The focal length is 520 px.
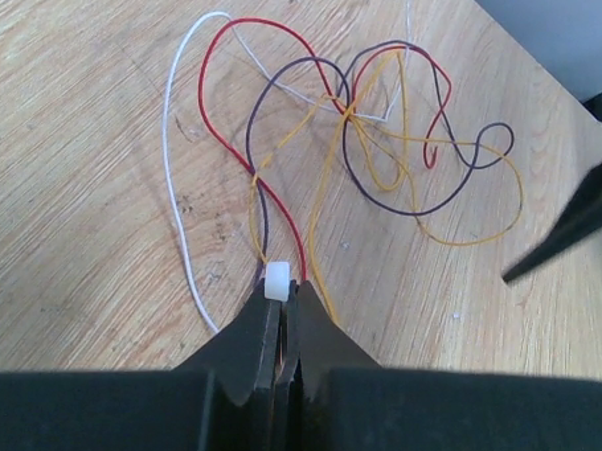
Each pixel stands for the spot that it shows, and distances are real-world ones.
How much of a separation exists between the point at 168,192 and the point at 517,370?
235mm

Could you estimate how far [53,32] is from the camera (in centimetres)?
23.6

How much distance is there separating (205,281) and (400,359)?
0.367 feet

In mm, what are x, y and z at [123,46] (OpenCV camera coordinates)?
(-89, -89, 257)

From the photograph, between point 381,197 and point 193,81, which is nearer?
point 193,81

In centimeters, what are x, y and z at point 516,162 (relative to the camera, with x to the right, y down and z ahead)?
(18.2, -5.4, 44.5)

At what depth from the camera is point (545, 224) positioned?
16.77 inches

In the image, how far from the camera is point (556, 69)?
0.666 m

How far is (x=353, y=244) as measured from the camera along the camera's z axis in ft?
0.940

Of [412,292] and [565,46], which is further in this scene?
[565,46]

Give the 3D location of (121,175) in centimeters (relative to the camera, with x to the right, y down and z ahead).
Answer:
(-7.8, -2.2, 22.3)

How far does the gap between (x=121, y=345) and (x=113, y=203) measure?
61 millimetres

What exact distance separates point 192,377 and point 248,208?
22.1 centimetres

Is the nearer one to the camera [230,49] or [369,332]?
[369,332]

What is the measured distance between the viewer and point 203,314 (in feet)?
0.701

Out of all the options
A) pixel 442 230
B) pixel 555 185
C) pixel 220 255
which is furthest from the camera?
pixel 555 185

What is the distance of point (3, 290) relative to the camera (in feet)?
0.575

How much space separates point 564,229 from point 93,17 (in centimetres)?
23.2

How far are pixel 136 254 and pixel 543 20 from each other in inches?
23.87

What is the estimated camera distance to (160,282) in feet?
0.692

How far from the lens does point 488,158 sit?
1.378 feet

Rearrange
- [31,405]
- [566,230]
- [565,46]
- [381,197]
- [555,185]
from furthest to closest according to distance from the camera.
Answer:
1. [565,46]
2. [555,185]
3. [381,197]
4. [566,230]
5. [31,405]

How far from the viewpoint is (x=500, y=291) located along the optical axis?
346mm
